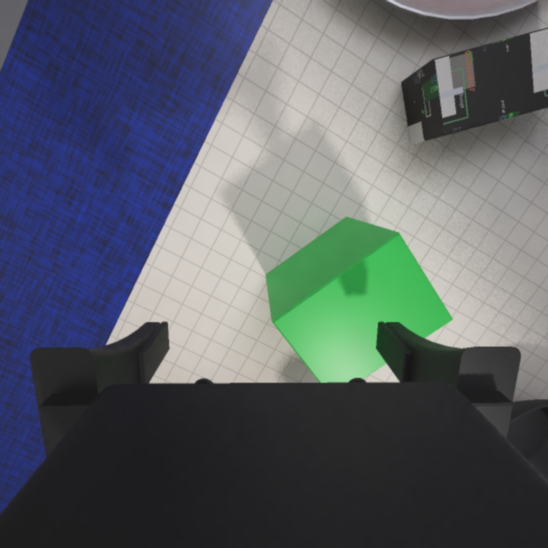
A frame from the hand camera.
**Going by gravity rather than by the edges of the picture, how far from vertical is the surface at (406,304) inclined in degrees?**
90

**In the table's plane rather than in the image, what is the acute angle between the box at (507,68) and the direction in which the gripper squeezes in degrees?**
15

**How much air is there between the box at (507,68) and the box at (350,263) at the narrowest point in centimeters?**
6.1

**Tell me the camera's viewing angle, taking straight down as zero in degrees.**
14

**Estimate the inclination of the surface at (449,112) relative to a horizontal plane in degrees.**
0

